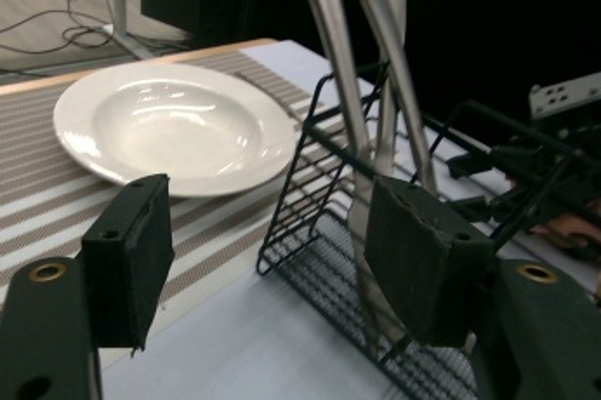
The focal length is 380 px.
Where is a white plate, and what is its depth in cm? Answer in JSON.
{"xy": [174, 119], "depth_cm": 38.3}
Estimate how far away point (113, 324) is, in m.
0.077
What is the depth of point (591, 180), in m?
0.293
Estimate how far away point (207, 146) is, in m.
0.361
